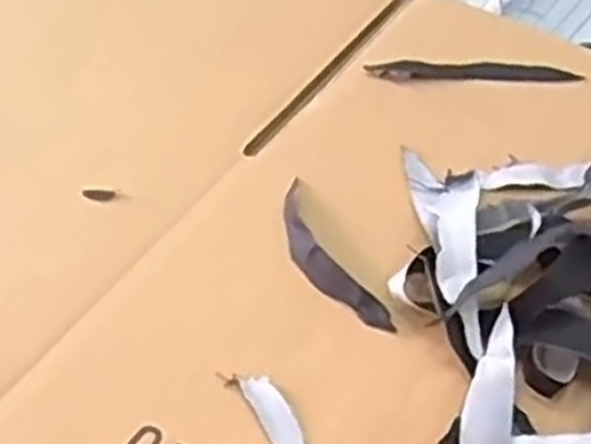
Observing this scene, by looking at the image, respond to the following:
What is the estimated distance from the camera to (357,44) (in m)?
0.459

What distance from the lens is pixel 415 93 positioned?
426 mm

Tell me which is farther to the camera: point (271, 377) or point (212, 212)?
point (212, 212)

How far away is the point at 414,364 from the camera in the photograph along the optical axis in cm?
32.8

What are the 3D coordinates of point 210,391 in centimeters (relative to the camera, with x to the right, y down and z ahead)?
(-3.0, 6.1, 32.4)

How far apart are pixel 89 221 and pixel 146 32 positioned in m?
0.125

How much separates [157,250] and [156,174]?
4.1cm

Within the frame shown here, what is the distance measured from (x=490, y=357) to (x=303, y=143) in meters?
0.139

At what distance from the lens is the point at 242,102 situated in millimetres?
437

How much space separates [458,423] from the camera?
305mm

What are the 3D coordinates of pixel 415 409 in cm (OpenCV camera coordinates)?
(4.2, 6.6, 31.5)

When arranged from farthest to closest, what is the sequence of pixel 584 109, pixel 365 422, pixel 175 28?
1. pixel 175 28
2. pixel 584 109
3. pixel 365 422

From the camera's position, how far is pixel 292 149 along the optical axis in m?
0.408

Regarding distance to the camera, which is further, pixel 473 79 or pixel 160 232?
pixel 473 79

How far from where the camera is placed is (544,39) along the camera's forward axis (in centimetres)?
44.9

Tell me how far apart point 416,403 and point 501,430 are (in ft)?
0.103

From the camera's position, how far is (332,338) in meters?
0.341

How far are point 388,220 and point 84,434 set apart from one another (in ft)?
0.484

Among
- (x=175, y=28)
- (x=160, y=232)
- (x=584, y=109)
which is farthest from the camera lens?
(x=175, y=28)

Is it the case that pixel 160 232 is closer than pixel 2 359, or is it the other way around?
pixel 2 359

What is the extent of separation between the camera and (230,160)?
0.406 meters

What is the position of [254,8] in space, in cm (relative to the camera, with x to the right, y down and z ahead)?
(-2.1, -11.0, 47.9)
